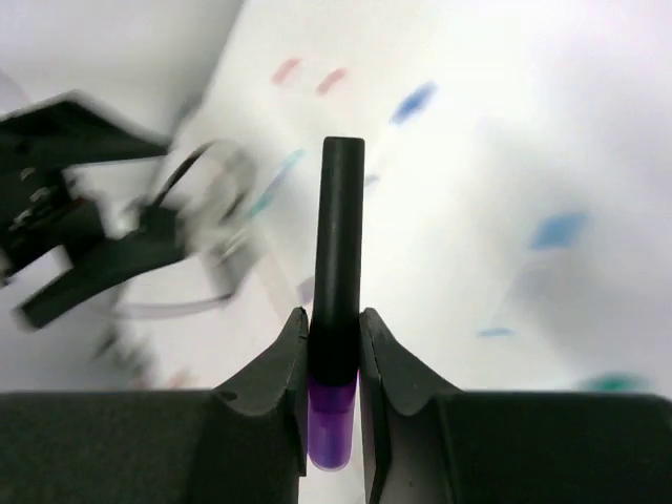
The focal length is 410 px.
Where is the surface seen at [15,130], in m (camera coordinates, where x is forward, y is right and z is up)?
(0.244, -0.196, 0.076)

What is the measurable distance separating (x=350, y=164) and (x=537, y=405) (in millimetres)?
112

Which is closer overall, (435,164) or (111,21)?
(435,164)

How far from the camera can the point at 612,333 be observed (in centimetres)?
31.2

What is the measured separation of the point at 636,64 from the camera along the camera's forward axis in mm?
303

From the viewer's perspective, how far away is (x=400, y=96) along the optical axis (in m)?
0.462

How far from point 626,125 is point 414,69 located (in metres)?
0.223

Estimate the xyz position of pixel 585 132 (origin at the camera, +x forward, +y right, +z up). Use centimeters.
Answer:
(32.8, 19.4, 10.0)

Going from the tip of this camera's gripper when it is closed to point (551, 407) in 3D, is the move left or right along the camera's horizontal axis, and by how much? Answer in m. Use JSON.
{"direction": "right", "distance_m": 0.020}

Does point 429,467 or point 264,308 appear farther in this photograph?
point 264,308

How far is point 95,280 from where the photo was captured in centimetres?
30.2

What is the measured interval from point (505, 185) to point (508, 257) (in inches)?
2.60

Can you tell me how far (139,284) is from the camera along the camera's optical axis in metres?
1.055

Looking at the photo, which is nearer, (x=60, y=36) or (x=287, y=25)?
(x=287, y=25)

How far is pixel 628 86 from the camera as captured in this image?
12.07 inches

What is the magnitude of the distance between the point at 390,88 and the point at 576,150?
22.4cm

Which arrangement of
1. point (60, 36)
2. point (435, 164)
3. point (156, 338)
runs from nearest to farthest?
point (435, 164) < point (60, 36) < point (156, 338)

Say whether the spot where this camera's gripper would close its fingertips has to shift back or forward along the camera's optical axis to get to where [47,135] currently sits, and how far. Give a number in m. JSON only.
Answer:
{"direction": "forward", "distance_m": 0.104}

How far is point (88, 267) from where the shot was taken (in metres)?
0.309

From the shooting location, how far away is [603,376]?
12.47 inches

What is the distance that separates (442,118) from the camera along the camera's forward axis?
423 mm

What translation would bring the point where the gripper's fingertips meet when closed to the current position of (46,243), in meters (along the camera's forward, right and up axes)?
(0.145, -0.211, 0.032)

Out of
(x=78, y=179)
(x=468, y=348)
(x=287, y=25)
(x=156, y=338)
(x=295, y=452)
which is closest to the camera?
(x=295, y=452)

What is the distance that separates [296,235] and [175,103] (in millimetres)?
506

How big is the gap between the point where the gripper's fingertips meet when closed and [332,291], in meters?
0.020

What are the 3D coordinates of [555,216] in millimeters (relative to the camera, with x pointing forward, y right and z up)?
(343, 177, 34)

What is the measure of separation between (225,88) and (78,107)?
1.708 ft
